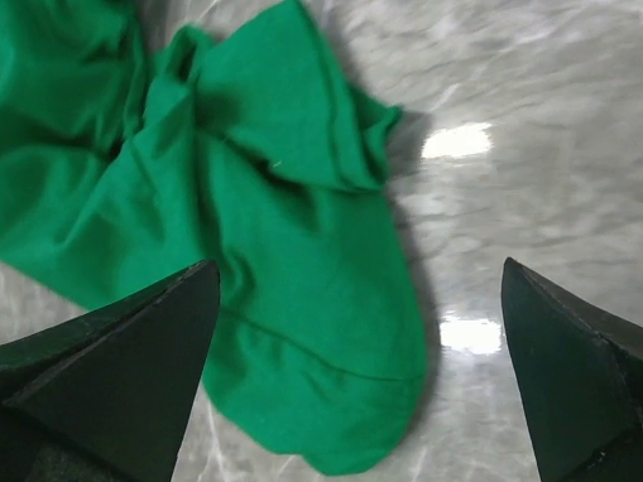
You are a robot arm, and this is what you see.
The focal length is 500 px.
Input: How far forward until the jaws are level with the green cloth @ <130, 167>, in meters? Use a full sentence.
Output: Projected onto the approach axis, the distance from the fingertips to the green cloth @ <130, 167> comes to 0.087 m.
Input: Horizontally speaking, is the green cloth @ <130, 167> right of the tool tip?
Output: no
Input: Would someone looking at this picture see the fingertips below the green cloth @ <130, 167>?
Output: Yes.
